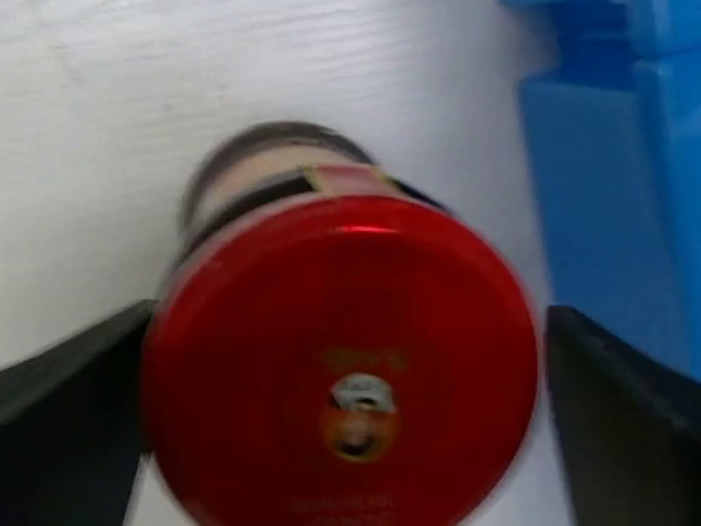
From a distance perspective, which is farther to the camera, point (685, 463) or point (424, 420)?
point (424, 420)

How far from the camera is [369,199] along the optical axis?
11.0 cm

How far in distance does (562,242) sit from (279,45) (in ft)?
0.364

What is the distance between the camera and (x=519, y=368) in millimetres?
117

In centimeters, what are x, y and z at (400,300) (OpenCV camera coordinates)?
(0.8, 0.6, 11.1)

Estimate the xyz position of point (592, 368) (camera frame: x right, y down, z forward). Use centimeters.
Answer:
(3.9, 1.7, 11.6)

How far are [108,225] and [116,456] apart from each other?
12.4 centimetres

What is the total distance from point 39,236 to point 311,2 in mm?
113

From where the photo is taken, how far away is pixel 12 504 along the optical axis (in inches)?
3.65

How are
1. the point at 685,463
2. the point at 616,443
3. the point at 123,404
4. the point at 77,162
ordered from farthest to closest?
the point at 77,162, the point at 123,404, the point at 616,443, the point at 685,463

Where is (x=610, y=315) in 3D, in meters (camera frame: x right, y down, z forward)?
(0.076, 0.015, 0.211)

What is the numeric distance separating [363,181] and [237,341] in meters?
0.036

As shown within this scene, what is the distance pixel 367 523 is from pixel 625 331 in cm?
11.2

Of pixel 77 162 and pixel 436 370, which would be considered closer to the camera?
pixel 436 370

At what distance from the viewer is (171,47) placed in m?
0.224

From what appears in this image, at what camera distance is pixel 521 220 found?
0.259 metres

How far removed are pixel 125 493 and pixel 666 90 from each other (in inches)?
4.90

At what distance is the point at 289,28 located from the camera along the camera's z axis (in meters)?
0.228

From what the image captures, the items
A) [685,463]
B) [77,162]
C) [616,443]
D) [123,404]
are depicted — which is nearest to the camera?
[685,463]

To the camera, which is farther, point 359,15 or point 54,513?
point 359,15

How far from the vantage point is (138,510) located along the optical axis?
10.46 inches

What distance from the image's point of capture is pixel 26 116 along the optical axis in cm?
22.3

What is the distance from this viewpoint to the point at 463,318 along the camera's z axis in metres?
0.113
